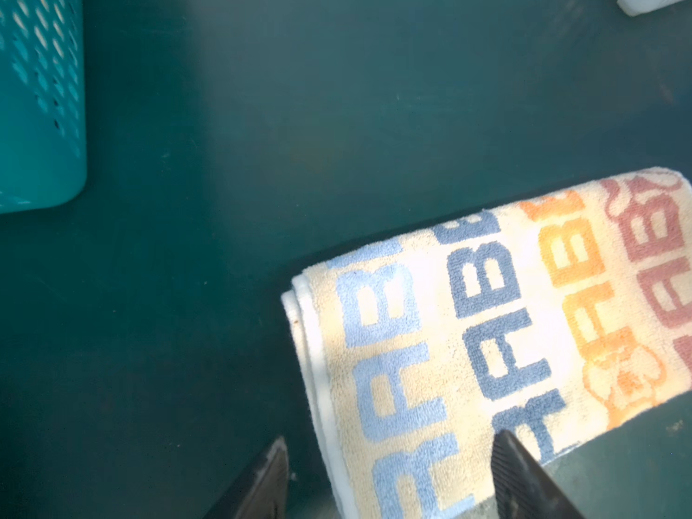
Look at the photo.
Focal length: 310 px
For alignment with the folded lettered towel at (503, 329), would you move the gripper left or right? right
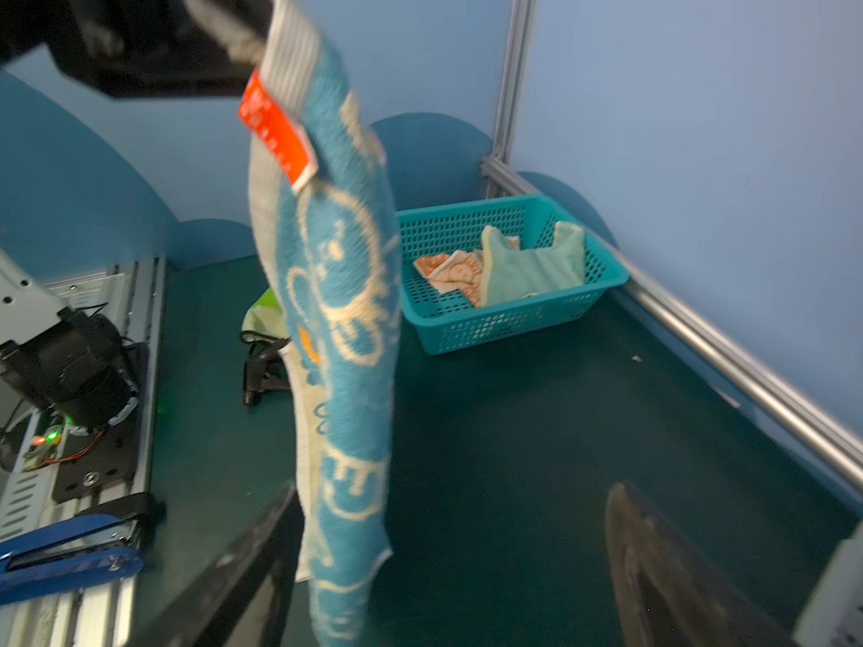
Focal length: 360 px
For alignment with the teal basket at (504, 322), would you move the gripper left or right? right
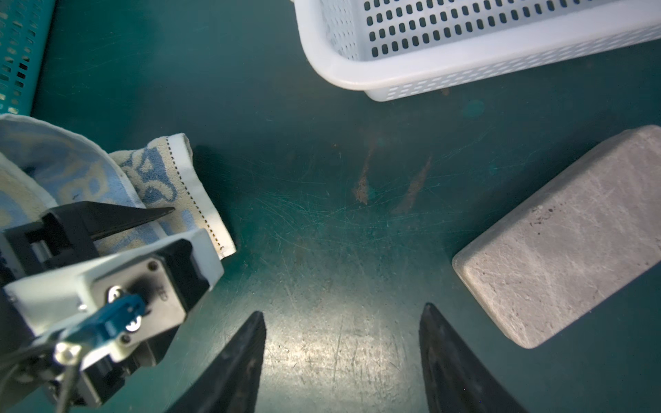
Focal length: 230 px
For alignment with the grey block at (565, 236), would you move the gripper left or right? right
